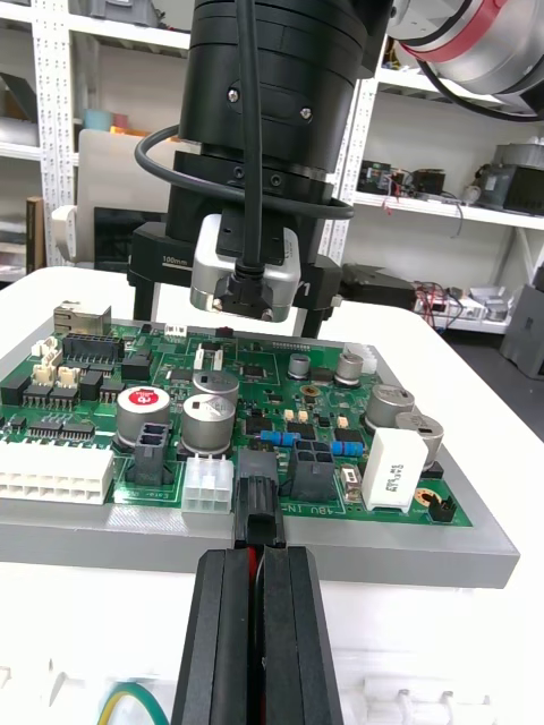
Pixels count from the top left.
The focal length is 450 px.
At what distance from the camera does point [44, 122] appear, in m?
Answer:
Looks like 1.987m.
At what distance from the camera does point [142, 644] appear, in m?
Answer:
Looks like 0.137m.
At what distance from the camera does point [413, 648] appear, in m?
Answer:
Looks like 0.140m.
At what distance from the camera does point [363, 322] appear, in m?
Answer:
Looks like 0.798m.
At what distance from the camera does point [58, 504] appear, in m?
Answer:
Looks like 0.119m.
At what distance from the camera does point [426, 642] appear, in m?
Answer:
Looks like 0.140m.
